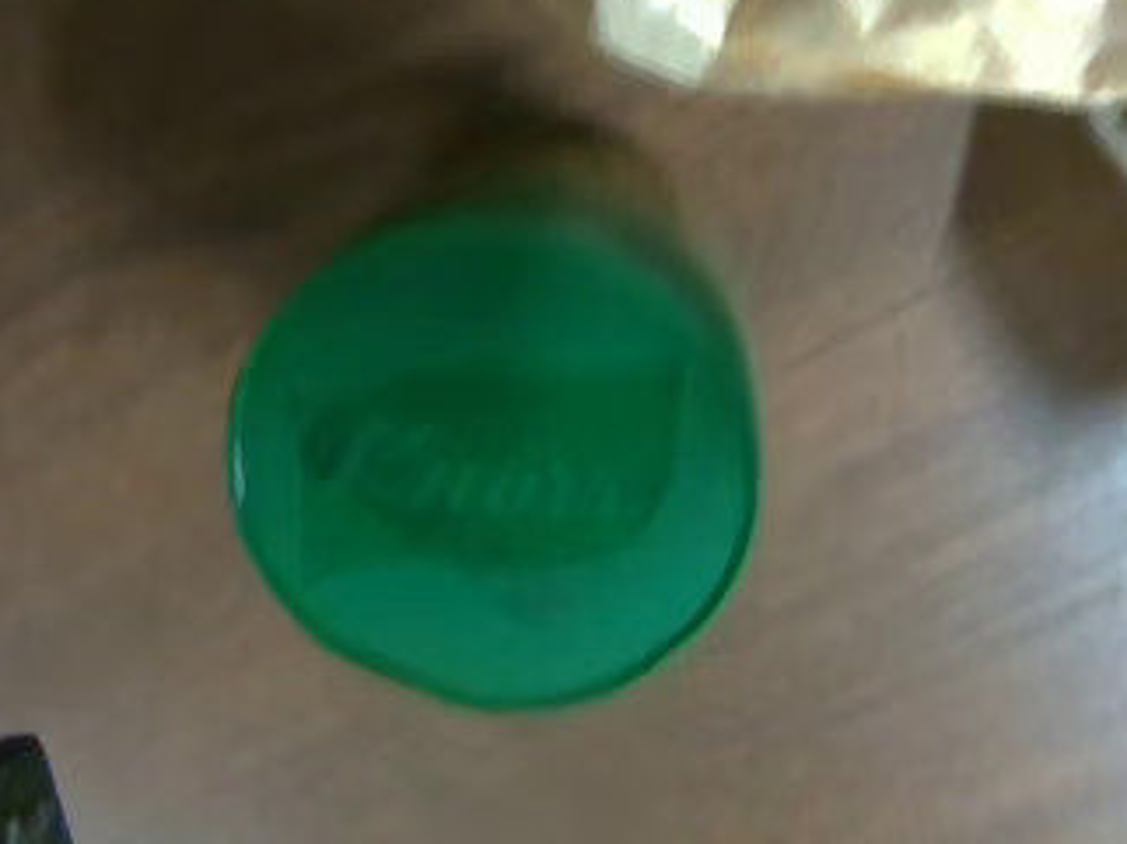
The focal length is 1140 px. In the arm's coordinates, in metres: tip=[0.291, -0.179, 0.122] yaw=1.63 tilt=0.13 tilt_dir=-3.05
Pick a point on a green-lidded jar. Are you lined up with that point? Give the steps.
Green-lidded jar: pixel (495, 450)
Spot straight below the gripper: (661, 550)
Error right in the image: about -0.020 m
Error up in the image: about 0.012 m
Image right, in the arm's axes = (cos(yaw), sin(yaw)) = (cos(1.63), sin(1.63)) = (-0.059, 0.998)
Image up, in the arm's axes = (-sin(yaw), cos(yaw)) = (-0.998, -0.059)
Move = error right * image right + error up * image up = -0.020 * (-0.059, 0.998) + 0.012 * (-0.998, -0.059) = (-0.011, -0.021) m
Goal = tip + move = (0.291, -0.179) + (-0.011, -0.021) = (0.280, -0.200) m
Length of the move = sqrt((-0.011)^2 + (-0.021)^2) = 0.024 m
Lined up (within 0.02 m)? 0.024 >= 0.02, so no
